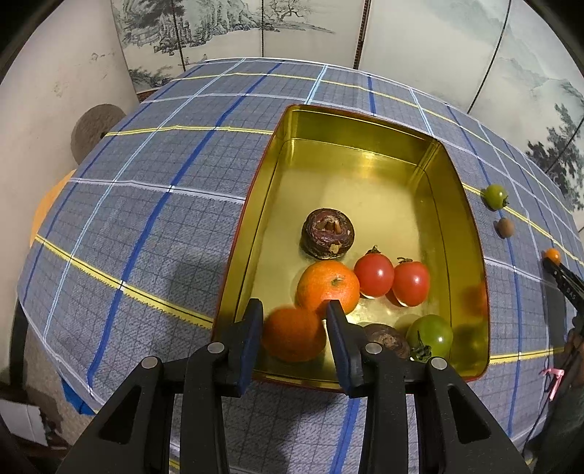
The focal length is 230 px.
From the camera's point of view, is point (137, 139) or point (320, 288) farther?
point (137, 139)

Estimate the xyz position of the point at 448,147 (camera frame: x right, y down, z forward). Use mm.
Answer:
(250, -159, 269)

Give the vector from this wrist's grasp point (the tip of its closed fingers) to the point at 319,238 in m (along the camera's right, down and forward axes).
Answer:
(0.019, -0.041, 0.026)

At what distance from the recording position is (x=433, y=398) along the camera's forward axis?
0.157ft

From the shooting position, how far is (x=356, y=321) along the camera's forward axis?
0.15m

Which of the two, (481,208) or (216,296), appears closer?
(216,296)

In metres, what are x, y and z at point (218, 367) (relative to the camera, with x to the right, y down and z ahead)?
(-0.026, 0.043, 0.068)

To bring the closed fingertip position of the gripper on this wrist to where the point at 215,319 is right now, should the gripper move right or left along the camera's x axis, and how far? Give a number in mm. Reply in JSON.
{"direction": "left", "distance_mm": 37}

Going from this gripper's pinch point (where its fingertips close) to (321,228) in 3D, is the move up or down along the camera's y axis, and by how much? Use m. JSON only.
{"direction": "up", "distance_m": 0.048}

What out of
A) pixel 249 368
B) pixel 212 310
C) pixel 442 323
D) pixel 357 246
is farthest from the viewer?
pixel 357 246

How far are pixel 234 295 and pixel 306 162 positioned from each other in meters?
0.16

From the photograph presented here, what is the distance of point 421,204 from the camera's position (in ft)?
0.68

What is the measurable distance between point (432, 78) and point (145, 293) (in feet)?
3.29

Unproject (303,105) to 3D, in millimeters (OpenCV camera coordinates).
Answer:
(11, -143, 195)

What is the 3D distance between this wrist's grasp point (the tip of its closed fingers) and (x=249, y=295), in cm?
4.1

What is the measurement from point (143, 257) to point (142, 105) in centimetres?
36.4

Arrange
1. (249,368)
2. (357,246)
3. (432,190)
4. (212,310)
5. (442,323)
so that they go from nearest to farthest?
1. (249,368)
2. (442,323)
3. (212,310)
4. (357,246)
5. (432,190)

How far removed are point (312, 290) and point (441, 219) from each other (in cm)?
15.9

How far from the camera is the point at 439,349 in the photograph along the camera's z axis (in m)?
0.11

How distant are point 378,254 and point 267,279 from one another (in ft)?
0.27

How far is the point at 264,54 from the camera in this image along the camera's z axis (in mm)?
780

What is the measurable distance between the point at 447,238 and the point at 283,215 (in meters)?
0.16

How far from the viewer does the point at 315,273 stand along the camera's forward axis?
137 mm

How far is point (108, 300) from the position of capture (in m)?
0.15

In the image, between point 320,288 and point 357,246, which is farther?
point 357,246

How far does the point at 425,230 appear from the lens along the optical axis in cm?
19.2

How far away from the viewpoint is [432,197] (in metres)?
0.21
